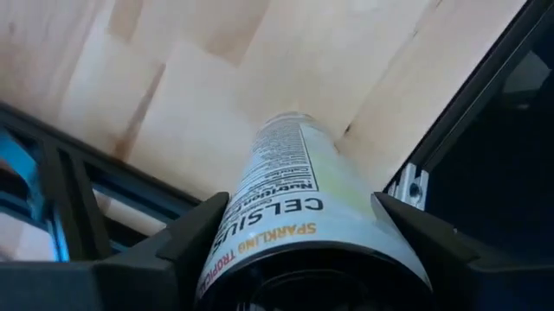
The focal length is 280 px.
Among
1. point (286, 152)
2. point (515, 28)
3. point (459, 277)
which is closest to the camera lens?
point (459, 277)

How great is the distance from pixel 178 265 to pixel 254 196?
2.8cm

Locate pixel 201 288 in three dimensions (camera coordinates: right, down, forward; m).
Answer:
(-0.017, 0.029, 0.063)

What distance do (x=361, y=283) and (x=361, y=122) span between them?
0.510ft

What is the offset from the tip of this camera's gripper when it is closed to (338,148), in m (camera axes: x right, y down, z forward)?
(0.034, -0.027, 0.099)

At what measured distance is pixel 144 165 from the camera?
0.709 feet

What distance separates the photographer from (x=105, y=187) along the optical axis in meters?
0.199

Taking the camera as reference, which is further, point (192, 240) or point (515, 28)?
point (515, 28)

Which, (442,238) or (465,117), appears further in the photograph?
(465,117)

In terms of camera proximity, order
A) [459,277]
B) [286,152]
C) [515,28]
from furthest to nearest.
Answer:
[515,28] > [286,152] > [459,277]

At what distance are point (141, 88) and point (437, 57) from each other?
0.205 m

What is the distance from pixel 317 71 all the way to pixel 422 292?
15.8 cm

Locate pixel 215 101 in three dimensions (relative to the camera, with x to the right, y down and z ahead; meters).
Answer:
(-0.045, -0.040, 0.199)

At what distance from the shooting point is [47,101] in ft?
0.659

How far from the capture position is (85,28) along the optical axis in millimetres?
184

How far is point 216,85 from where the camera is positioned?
7.69 inches

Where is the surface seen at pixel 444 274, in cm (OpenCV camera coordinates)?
(4.0, 2.8, 6.6)

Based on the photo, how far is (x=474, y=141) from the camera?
0.675 feet

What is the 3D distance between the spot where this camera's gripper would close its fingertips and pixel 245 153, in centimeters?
11.0

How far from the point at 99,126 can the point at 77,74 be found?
0.124 feet

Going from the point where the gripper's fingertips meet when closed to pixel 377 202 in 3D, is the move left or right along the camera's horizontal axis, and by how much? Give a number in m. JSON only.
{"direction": "right", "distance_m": 0.021}

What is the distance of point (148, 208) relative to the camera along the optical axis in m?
0.206

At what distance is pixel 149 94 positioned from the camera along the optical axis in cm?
19.8

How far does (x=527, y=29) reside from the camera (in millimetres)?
179

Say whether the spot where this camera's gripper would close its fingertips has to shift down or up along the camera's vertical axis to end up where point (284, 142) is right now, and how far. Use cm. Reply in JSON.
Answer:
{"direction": "up", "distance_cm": 2.6}

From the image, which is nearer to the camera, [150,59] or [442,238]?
[442,238]

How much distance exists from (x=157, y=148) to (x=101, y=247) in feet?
0.286
